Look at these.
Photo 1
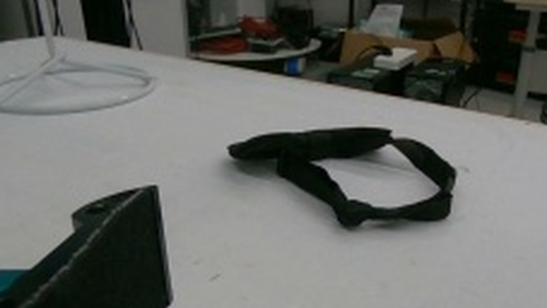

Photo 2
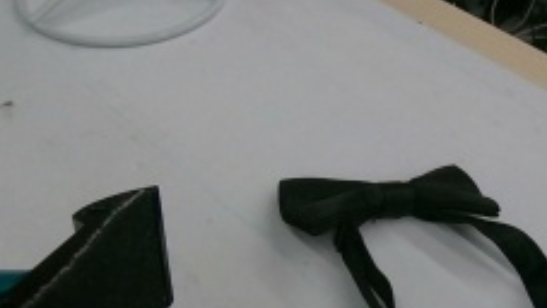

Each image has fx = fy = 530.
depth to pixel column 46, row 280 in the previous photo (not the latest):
7cm
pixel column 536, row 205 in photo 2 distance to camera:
25cm
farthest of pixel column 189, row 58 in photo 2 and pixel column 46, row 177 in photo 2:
pixel column 189, row 58 in photo 2
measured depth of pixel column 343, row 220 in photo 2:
22cm
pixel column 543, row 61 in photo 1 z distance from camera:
172cm
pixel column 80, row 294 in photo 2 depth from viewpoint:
7cm
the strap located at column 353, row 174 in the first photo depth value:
31cm
